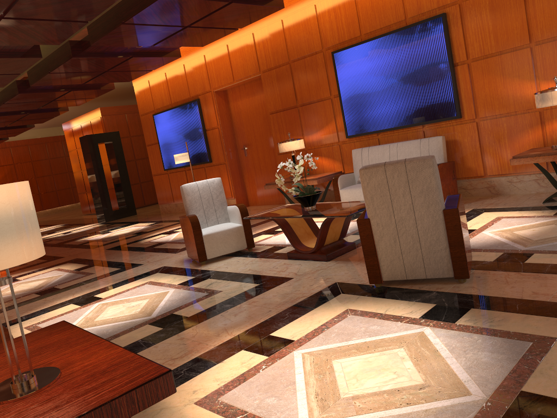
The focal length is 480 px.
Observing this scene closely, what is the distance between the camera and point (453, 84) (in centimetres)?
667

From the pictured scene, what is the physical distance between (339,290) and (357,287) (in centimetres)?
15

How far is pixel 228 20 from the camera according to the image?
24.7 feet

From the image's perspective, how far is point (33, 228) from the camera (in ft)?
5.64

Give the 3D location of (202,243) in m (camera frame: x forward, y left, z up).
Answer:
(5.71, 0.90, -0.64)

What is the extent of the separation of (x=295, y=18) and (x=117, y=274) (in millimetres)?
5261

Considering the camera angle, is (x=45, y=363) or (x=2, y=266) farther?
(x=45, y=363)

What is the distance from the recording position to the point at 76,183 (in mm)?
18141

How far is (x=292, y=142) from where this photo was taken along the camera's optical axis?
26.6 feet

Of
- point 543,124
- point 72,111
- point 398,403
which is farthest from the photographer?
point 72,111

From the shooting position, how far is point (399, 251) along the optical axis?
3.60 metres

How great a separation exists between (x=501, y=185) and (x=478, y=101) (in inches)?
47.0

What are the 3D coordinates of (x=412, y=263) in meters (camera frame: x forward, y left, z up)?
(3.59, -0.99, -0.55)

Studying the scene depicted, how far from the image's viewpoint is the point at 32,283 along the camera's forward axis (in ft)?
21.7

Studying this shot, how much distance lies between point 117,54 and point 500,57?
6.22 meters

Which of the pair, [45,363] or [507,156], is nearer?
[45,363]

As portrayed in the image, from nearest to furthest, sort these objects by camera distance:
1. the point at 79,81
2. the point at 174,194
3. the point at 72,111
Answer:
the point at 79,81 → the point at 174,194 → the point at 72,111

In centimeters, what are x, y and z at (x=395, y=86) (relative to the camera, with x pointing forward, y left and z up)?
(732, -177, 156)

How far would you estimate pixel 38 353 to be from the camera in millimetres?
2097

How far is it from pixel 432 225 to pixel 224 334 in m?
1.66

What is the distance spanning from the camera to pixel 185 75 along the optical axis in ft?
36.2

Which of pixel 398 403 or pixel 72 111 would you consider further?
pixel 72 111

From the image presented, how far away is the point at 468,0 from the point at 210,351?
567 cm
